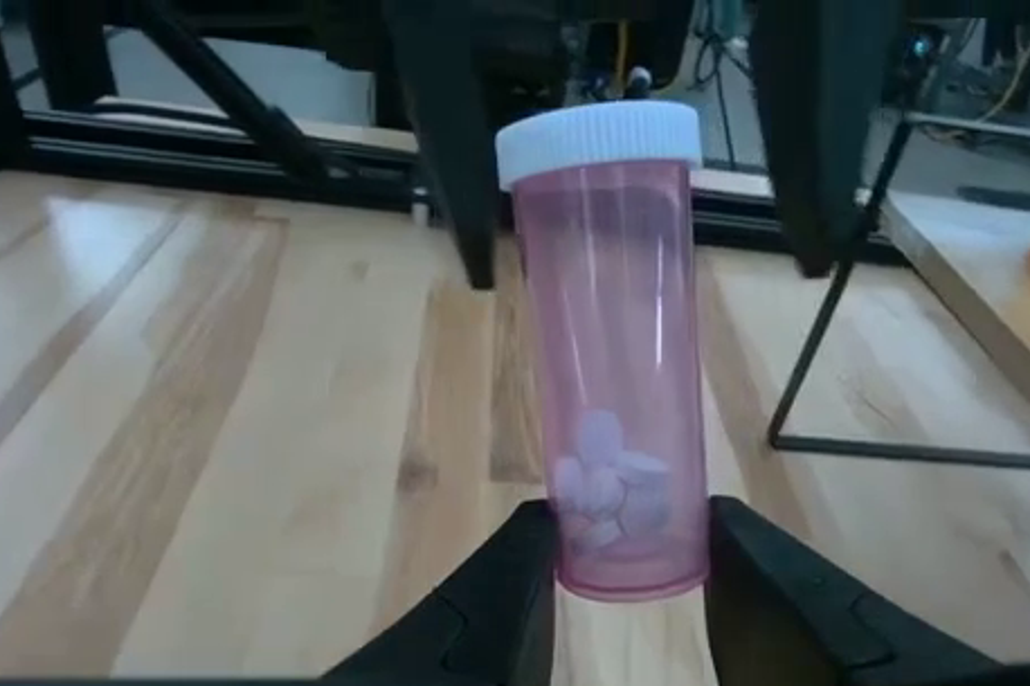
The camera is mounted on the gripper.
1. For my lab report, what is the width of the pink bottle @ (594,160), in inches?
0.8in.
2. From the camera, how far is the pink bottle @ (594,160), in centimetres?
8.5cm.
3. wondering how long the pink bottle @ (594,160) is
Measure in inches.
2.5in.
